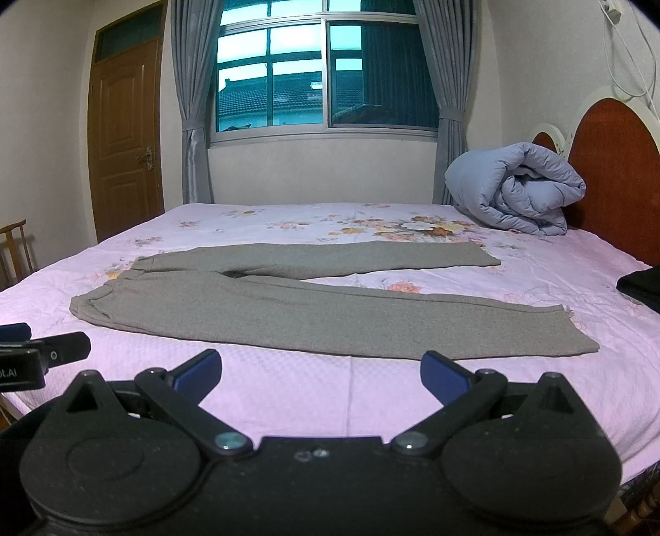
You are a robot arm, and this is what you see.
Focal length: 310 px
<question>Find which of the spot at pixel column 167, row 303 and the spot at pixel column 315, row 219 lies farther from the camera.</question>
<answer>the spot at pixel column 315, row 219</answer>
<question>How far away does the spot at pixel column 151, row 143 sit from the point where this was shot?</question>
<answer>approx. 5.9 ft</answer>
<question>For this photo, is the spot at pixel column 383, row 364 or the spot at pixel column 268, row 35 closer to the camera?</question>
<answer>the spot at pixel column 383, row 364</answer>
<question>Quick one: depth of the spot at pixel column 151, row 138?</question>
<answer>approx. 5.8 ft</answer>
<question>How far is the spot at pixel column 167, row 303 away from the spot at pixel column 151, row 138?</question>
<answer>approx. 6.5 ft</answer>
<question>How far back from the lens is the spot at pixel column 135, row 119?</question>
<answer>approx. 5.7 ft</answer>
<question>The spot at pixel column 135, row 119 is how far from the spot at pixel column 151, row 143?</question>
<answer>approx. 0.9 ft</answer>
